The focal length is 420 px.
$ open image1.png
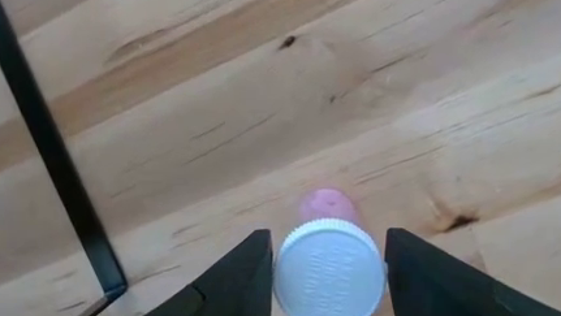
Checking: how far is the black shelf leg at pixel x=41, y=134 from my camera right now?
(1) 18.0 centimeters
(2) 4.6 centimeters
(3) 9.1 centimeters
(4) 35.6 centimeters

1

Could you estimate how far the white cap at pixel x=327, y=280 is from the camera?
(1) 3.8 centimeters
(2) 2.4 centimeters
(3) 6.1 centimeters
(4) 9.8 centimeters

4

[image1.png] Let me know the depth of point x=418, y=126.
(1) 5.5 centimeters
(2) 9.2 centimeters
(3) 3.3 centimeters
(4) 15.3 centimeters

4

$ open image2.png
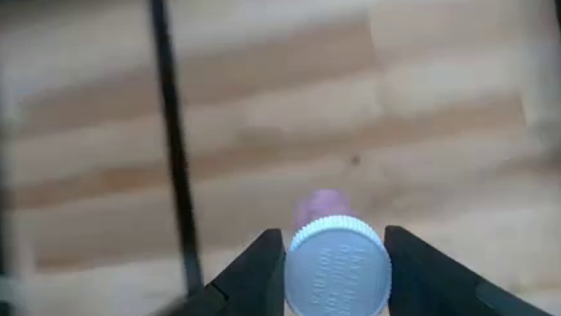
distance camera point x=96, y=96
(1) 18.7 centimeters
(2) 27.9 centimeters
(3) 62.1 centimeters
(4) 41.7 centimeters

2

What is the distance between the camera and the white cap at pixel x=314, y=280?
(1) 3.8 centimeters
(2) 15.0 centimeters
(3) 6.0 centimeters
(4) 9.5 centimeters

4

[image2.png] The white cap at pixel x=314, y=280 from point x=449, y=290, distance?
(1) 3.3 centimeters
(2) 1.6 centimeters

1

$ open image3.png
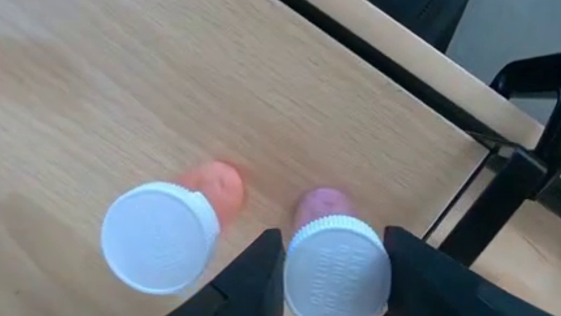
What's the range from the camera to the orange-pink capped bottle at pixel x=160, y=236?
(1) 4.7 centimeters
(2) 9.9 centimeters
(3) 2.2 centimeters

2

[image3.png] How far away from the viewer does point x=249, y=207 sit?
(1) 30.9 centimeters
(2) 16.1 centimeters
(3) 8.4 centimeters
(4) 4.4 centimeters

2

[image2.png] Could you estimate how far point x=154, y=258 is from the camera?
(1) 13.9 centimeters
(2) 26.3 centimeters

2

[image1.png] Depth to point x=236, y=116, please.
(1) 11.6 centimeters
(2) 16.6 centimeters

2

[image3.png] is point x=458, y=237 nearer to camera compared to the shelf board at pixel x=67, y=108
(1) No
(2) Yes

2

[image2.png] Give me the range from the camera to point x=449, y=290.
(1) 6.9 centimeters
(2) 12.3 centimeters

1

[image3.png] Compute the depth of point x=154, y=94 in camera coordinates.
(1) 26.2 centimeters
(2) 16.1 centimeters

2

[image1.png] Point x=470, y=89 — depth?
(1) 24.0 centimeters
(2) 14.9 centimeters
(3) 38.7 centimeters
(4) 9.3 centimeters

2

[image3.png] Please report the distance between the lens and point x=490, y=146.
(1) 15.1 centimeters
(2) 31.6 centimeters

1

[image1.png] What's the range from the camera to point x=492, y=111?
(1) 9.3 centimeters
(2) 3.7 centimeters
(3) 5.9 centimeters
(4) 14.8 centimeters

4

